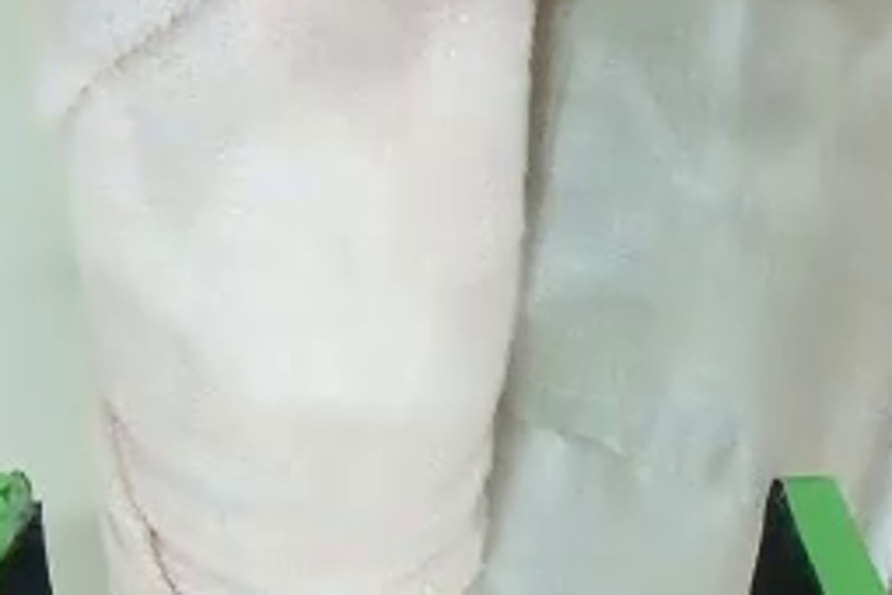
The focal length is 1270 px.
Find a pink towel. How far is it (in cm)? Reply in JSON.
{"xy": [288, 211], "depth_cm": 16.9}
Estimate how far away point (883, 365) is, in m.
0.182
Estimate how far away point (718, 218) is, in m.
0.229
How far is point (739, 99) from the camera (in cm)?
22.2
